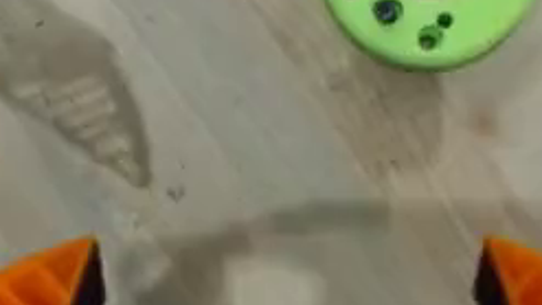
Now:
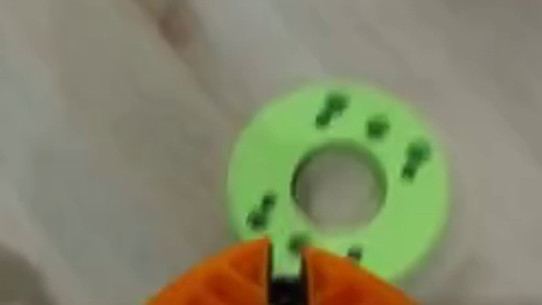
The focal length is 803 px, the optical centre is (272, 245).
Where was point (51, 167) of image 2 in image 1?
out of view
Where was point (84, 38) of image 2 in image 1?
out of view
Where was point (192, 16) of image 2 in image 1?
out of view
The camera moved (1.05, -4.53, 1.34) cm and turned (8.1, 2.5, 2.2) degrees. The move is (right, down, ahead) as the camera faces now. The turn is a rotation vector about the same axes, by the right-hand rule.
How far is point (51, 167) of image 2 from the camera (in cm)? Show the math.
Match in image 1: out of view, so can't triangulate
Estimated depth ≈ 33.9 cm
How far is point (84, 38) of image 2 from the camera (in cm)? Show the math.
Match in image 1: out of view, so can't triangulate
Estimated depth ≈ 34.4 cm
